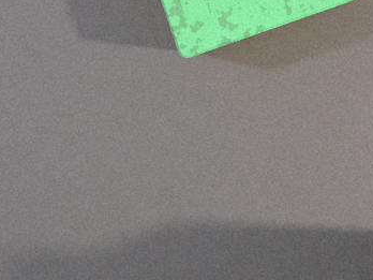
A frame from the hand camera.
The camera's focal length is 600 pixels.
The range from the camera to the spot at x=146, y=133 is 28.7cm.
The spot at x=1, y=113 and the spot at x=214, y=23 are 12.2cm apart.
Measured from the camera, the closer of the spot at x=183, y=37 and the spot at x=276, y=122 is the spot at x=183, y=37.
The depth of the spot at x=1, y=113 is 29.6cm.
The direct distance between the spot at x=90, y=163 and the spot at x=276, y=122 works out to 9.2cm.
